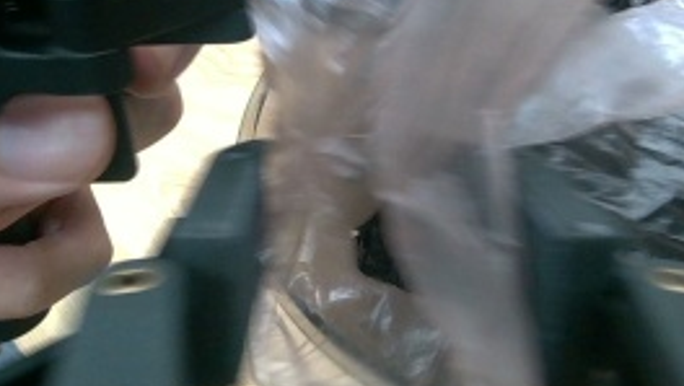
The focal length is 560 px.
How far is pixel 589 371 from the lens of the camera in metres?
0.080

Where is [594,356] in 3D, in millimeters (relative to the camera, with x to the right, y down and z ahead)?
(35, 22, 80)

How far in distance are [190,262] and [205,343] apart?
11mm

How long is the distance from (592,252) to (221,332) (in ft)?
0.163

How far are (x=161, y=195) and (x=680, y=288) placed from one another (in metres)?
0.364

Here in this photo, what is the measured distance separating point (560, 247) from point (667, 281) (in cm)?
1.2

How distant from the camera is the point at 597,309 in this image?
0.254 feet

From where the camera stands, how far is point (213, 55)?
0.485m

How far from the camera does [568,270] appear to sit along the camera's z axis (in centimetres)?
7.5

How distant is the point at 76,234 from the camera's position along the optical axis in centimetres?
15.0

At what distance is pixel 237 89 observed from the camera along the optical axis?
444mm

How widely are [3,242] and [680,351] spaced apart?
147 millimetres

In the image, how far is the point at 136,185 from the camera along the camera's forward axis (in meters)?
0.407

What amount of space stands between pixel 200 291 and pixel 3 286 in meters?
0.089

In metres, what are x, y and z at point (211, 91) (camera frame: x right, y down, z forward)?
(-0.107, -0.083, 0.452)

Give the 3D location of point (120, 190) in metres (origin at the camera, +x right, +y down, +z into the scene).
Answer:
(-0.162, -0.002, 0.407)

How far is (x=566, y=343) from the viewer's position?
79 mm

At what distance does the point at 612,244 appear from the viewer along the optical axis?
74 mm
